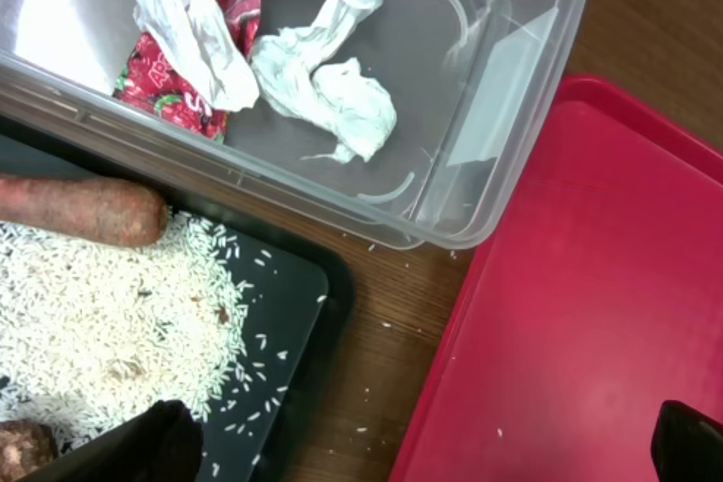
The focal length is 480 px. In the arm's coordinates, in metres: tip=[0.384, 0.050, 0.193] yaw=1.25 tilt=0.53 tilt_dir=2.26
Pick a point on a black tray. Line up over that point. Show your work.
Black tray: at (2, 145)
Going straight down, the gripper lands at: (327, 308)
Error right in the image ≈ -0.162 m
Error up in the image ≈ 0.086 m
Image right, in the arm's axes = (cos(yaw), sin(yaw)) = (cos(1.25), sin(1.25)) = (0.315, 0.949)
Image up, in the arm's axes = (-sin(yaw), cos(yaw)) = (-0.949, 0.315)
Move = error right × image right + error up × image up = -0.162 × (0.315, 0.949) + 0.086 × (-0.949, 0.315) = (-0.133, -0.127) m
New position = tip + move = (0.384, 0.050) + (-0.133, -0.127) = (0.251, -0.077) m
Length of the move = √((-0.133)² + (-0.127)²) = 0.184 m
Already lined up (within 0.02 m)? 0.184 ≥ 0.02, so no
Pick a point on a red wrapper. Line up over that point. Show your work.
Red wrapper: at (154, 88)
Going straight down, the gripper lands at: (327, 308)
Error right in the image ≈ -0.091 m
Error up in the image ≈ 0.118 m
Image right, in the arm's axes = (cos(yaw), sin(yaw)) = (cos(1.25), sin(1.25)) = (0.315, 0.949)
Image up, in the arm's axes = (-sin(yaw), cos(yaw)) = (-0.949, 0.315)
Move = error right × image right + error up × image up = -0.091 × (0.315, 0.949) + 0.118 × (-0.949, 0.315) = (-0.141, -0.049) m
New position = tip + move = (0.384, 0.050) + (-0.141, -0.049) = (0.243, 0.001) m
Length of the move = √((-0.141)² + (-0.049)²) = 0.149 m
Already lined up (within 0.02 m)? 0.149 ≥ 0.02, so no
